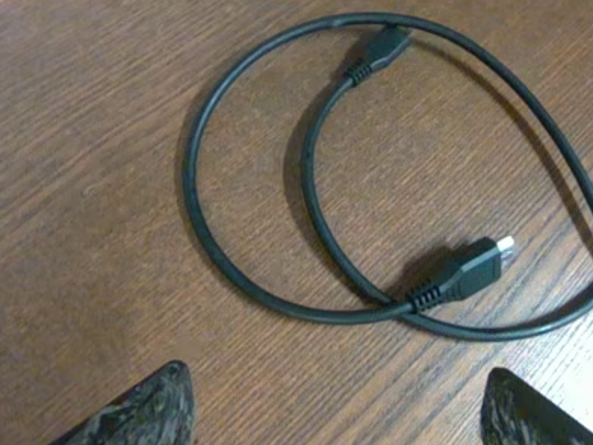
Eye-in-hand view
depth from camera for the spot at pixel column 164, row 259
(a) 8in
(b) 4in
a
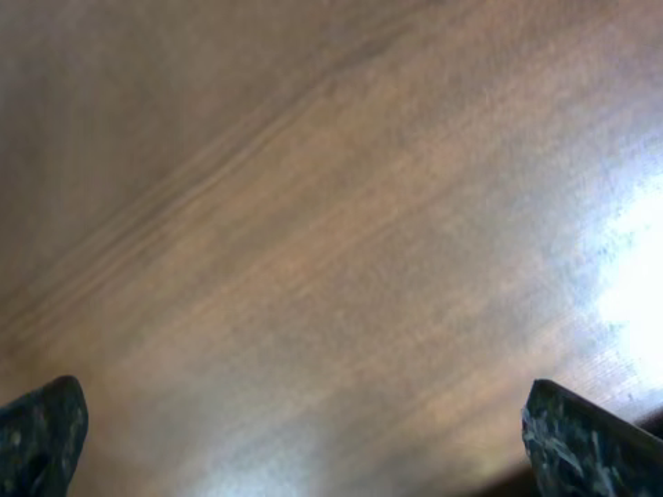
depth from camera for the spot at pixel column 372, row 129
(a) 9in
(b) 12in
b
